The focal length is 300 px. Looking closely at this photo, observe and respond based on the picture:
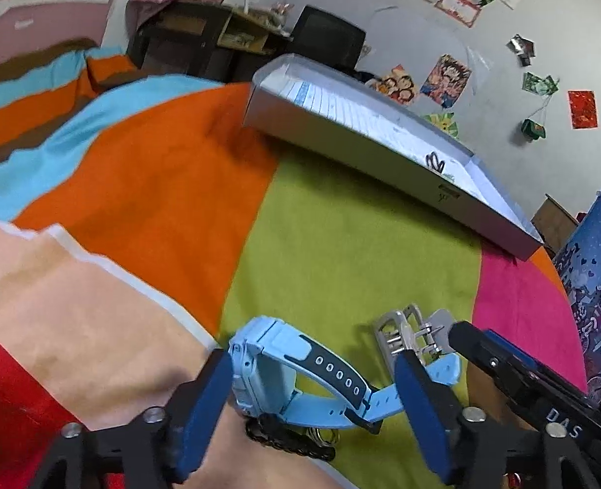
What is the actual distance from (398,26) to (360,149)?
6.553 ft

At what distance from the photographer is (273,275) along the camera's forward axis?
0.200 meters

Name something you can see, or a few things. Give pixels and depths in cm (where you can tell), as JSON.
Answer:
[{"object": "light blue watch", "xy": [269, 377], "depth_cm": 13.5}, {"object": "black beaded bracelet", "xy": [289, 439]}]

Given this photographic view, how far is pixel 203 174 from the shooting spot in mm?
216

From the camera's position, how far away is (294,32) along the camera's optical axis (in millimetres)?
1471

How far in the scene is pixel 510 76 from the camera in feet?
4.875

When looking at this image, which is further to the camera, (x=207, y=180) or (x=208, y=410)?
(x=207, y=180)

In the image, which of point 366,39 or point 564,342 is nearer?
point 564,342

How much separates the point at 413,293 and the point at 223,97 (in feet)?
0.883

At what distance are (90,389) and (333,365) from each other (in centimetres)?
10.9

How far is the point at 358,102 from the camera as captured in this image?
42.3 cm

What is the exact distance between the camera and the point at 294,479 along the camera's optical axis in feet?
0.387

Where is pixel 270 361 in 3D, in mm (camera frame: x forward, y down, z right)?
(135, 54, -15)

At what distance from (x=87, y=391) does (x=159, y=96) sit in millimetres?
381

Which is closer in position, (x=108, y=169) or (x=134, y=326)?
(x=134, y=326)

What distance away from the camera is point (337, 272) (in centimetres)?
22.1

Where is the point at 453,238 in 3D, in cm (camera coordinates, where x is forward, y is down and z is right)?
(26.8, -0.9, 14.6)

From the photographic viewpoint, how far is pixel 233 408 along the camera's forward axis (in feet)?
0.440
